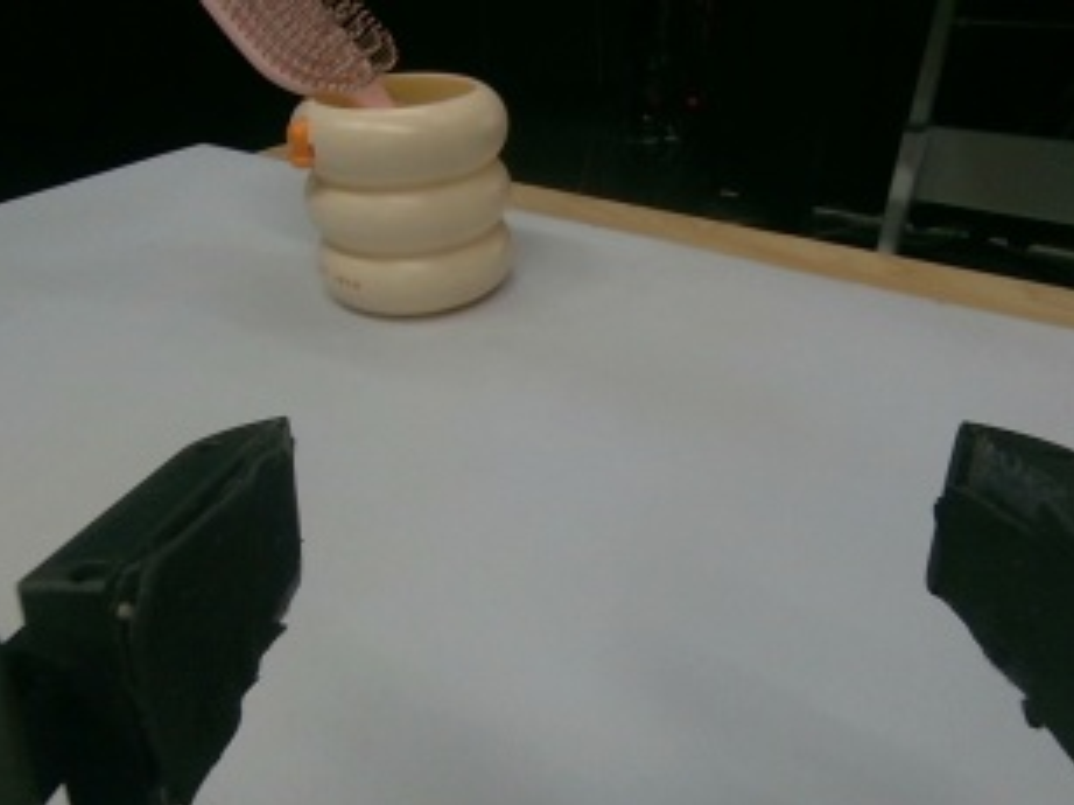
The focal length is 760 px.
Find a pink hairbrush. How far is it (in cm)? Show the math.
Pixel: (313, 43)
Edges: (243, 54), (397, 54)
Span in pixels = 397 - 243 = 154 px
Actual span ≈ 7.2 cm
Distance from the camera = focal length * actual span / span in pixels = 760 * 7.2 / 154 = 35.5 cm
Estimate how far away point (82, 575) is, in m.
0.061
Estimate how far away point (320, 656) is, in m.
0.214
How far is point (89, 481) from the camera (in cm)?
28.1
